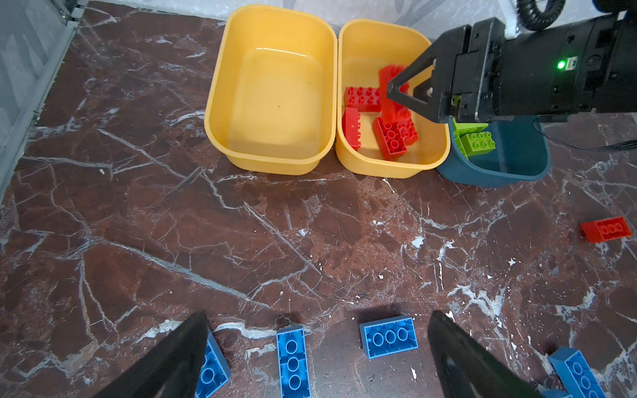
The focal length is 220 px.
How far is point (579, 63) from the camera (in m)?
0.144
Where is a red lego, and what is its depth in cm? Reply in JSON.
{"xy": [392, 147], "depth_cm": 34.9}
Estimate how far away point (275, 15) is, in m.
0.349
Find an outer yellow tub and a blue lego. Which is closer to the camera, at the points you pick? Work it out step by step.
Outer yellow tub: pixel (270, 108), depth: about 36.1 cm
Blue lego: pixel (290, 336), depth: about 26.3 cm
Compare the depths: 26.3 < 36.1
Answer: blue lego
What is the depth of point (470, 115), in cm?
17.7
